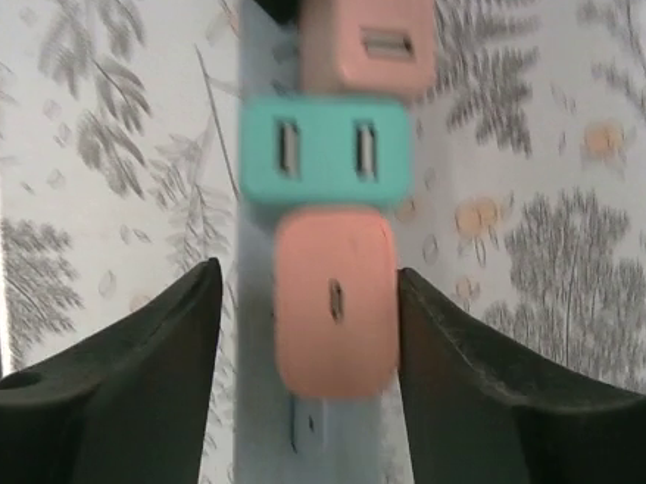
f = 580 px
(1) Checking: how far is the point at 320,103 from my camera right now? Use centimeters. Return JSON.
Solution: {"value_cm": 13.2}
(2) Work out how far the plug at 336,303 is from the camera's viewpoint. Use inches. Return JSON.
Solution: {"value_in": 5.2}
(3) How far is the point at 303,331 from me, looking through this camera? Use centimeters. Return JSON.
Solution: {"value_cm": 13.0}
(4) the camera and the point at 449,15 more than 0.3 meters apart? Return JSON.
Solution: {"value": false}
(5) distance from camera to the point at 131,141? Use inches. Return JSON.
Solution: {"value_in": 7.8}
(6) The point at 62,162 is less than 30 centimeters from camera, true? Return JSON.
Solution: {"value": true}
